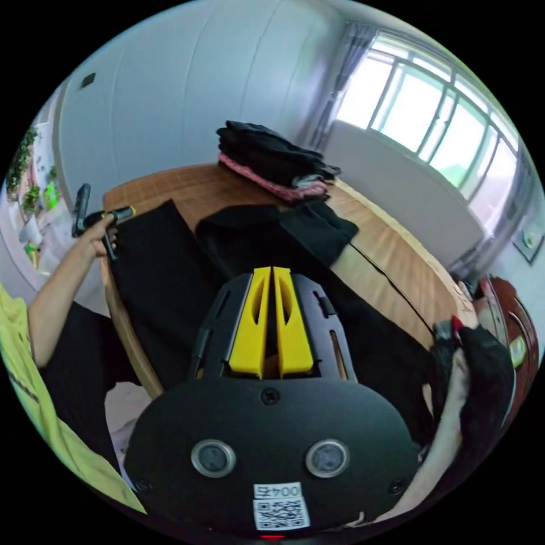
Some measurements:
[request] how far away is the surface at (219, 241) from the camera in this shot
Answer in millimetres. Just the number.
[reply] 468
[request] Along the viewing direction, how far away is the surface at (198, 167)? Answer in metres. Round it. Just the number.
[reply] 0.76
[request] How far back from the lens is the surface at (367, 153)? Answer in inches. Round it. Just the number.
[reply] 57
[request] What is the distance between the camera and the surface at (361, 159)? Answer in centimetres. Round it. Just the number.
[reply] 155
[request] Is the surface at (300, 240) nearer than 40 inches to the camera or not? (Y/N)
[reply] Y
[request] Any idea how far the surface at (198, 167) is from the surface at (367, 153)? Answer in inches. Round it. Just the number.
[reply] 80
